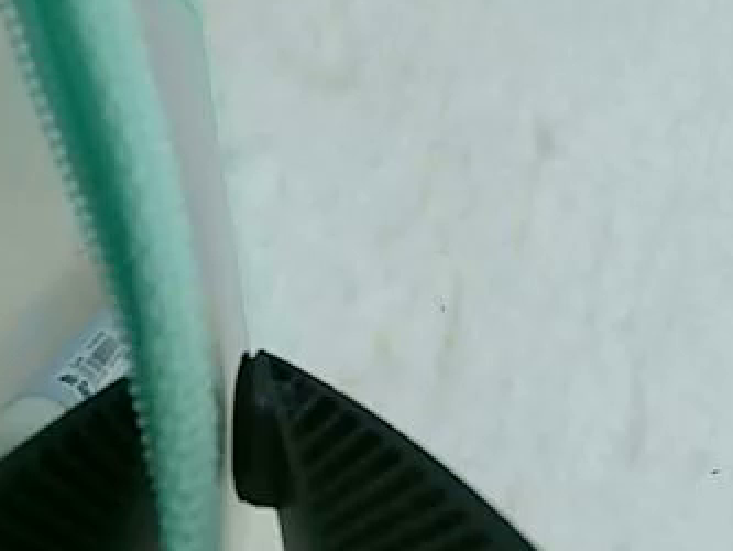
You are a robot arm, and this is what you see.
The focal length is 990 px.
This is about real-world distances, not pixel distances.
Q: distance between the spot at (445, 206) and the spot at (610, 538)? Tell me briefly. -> Estimated: 11.1 cm.
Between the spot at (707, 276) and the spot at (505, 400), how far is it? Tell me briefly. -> Roughly 7.3 cm.
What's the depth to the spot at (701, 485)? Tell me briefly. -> Around 31.3 cm.
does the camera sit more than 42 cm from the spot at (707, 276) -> No
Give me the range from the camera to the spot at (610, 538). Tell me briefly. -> The depth is 30.8 cm.
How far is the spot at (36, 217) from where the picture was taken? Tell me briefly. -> The depth is 27.4 cm.
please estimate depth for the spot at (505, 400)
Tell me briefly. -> The depth is 30.0 cm.
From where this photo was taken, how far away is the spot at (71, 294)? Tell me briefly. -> 27.7 cm or so.
